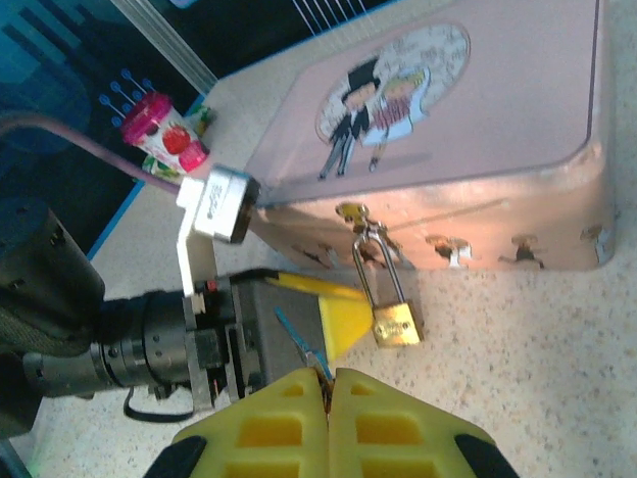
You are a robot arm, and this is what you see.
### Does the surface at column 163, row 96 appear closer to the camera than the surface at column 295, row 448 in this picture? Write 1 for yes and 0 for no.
0

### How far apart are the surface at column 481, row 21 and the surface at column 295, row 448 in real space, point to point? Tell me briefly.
Around 27.9 cm, point to point.

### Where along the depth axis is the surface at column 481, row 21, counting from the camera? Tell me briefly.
Roughly 25.3 cm from the viewpoint.

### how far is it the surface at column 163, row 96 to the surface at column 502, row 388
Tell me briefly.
Roughly 57.4 cm in a straight line.

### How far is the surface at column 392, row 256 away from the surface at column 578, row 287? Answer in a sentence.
It's about 10.9 cm.

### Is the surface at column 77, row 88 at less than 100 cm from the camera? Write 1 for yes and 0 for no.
1

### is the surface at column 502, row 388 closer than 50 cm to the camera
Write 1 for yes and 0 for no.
1

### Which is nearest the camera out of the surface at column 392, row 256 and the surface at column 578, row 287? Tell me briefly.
Should be the surface at column 578, row 287.

